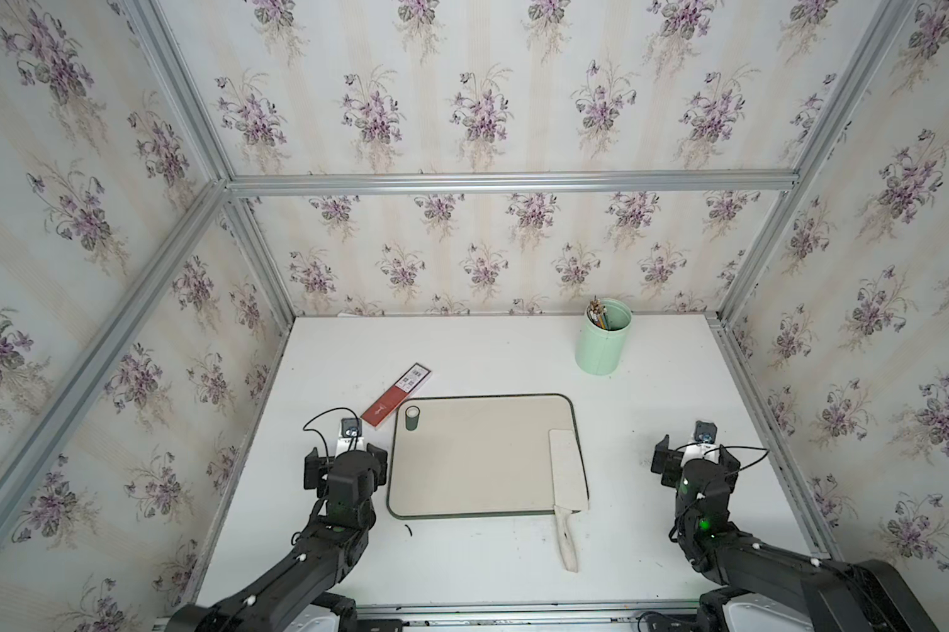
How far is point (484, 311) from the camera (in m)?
1.26
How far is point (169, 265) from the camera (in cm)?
76.5
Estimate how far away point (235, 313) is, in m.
1.03
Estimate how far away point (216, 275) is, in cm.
94.5
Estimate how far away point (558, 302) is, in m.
1.24
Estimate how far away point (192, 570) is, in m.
0.86
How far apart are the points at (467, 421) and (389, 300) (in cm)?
42.6
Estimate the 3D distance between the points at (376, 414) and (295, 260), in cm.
45.1
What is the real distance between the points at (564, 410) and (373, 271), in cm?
59.1
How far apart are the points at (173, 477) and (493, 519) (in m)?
0.58
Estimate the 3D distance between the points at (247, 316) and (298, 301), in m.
0.17
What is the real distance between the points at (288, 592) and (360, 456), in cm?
22.4
